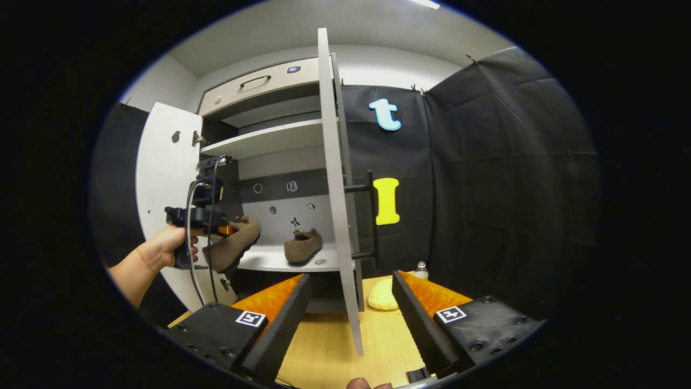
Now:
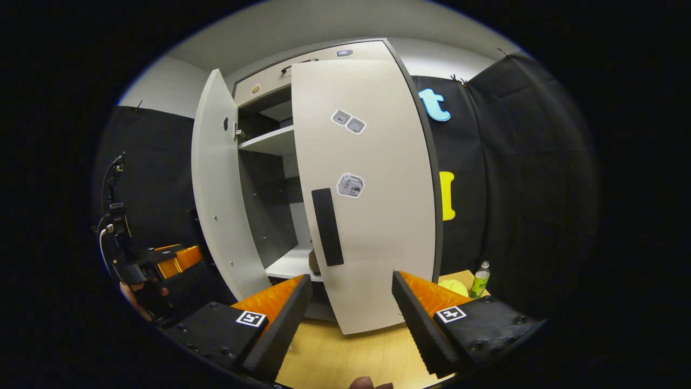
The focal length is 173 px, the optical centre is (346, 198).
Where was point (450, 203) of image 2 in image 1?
[394, 208]
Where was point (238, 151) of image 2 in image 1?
[199, 154]
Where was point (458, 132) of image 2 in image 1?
[408, 140]
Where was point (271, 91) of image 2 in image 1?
[231, 103]
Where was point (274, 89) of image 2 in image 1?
[233, 102]
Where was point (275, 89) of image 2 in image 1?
[234, 102]
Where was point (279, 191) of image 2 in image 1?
[233, 192]
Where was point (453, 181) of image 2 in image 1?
[397, 187]
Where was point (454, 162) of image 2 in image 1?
[399, 169]
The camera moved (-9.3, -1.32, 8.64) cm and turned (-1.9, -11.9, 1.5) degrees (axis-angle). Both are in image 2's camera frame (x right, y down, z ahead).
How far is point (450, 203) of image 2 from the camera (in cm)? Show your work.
Match in image 1: (394, 208)
Lens distortion: too large to triangulate
Depth ≈ 89.1 cm
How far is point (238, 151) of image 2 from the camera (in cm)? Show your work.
Match in image 1: (199, 154)
Lens distortion: too large to triangulate
Depth ≈ 43.0 cm
